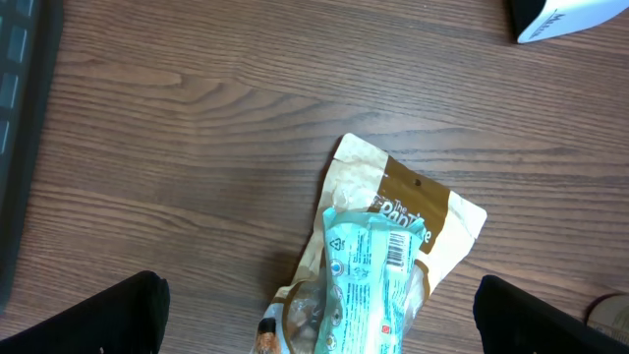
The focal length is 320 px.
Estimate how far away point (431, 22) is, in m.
0.30
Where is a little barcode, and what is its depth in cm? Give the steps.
Pixel: (398, 239)
Opposite edges: (394, 266), (399, 234)
Span in the image = sqrt((399 - 394)^2 + (266 - 234)^2) = 32 px
Real span ≈ 2.4 cm
Distance = focal length * real span / span in the image = 320 * 2.4 / 32 = 24.0 cm
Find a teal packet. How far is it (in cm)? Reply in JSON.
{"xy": [371, 246], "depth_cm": 24.3}
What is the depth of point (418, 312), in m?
0.28
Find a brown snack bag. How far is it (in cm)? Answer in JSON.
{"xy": [370, 185], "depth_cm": 26.2}
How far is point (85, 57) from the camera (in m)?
0.30
